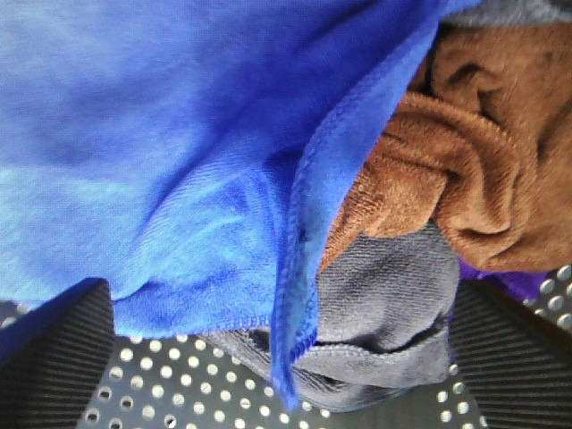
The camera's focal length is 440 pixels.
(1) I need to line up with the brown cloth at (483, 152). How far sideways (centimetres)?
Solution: right: 7.8 cm
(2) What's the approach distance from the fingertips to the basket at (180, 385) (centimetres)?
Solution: 6.7 cm
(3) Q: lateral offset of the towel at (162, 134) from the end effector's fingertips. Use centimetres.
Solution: left: 4.3 cm
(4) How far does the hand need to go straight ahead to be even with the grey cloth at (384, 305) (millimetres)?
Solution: 59 mm
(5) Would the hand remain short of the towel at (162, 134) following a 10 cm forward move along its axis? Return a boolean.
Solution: false
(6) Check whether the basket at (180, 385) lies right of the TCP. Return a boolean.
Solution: false
